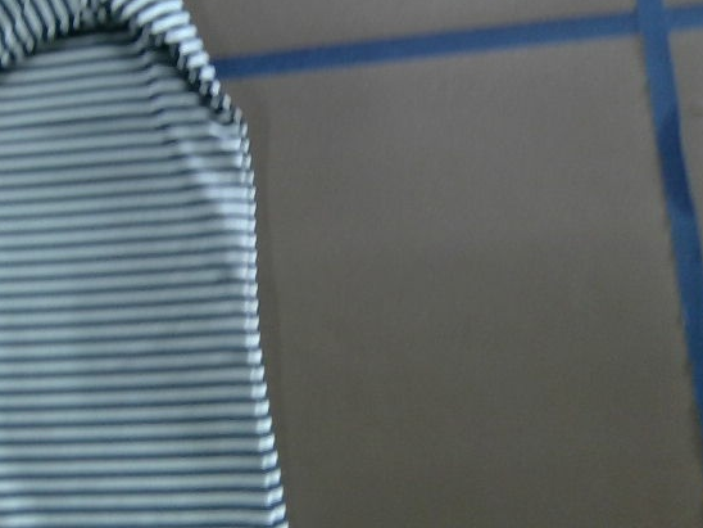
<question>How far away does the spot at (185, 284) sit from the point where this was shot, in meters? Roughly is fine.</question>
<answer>around 0.23 m</answer>
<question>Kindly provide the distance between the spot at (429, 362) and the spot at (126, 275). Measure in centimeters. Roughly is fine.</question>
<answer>around 12 cm</answer>
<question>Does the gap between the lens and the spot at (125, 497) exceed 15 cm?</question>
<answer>yep</answer>
